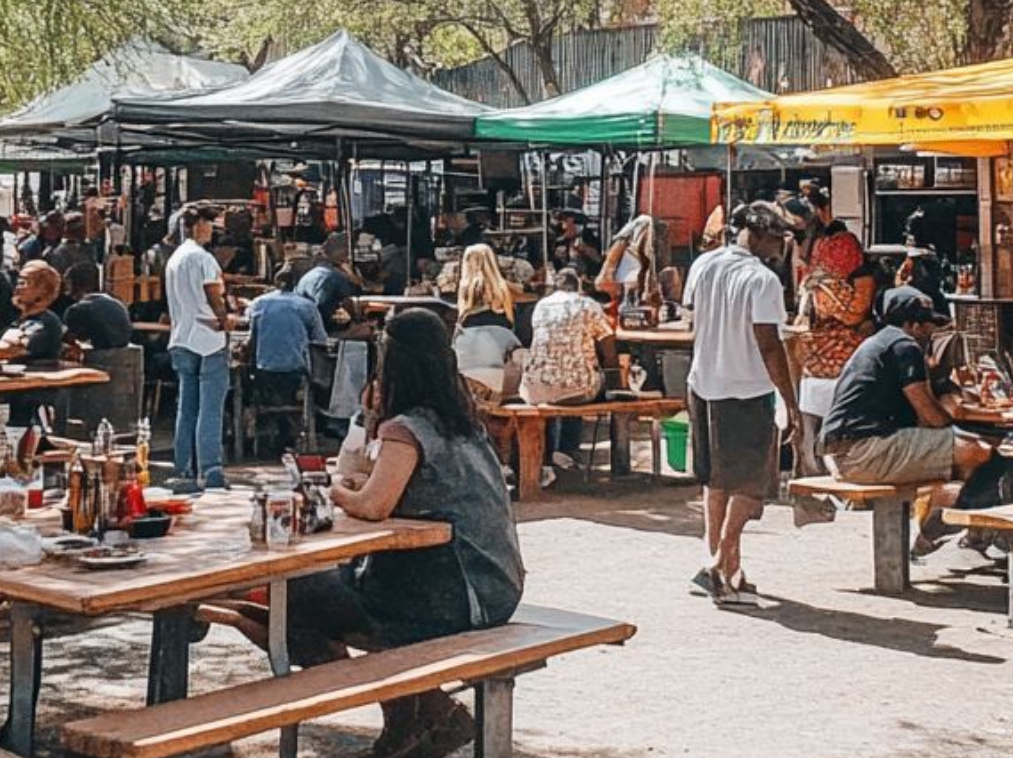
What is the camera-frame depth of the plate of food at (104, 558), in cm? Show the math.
Edges: (71, 558), (146, 558)
Real size across the line of sight ≈ 21.8 cm
Size in pixels = 146 - 71 = 75 px
Focal length ≈ 1860 px
Depth = focal length × real size / size in pixels = 1860 × 21.8 / 75 = 540.6 cm
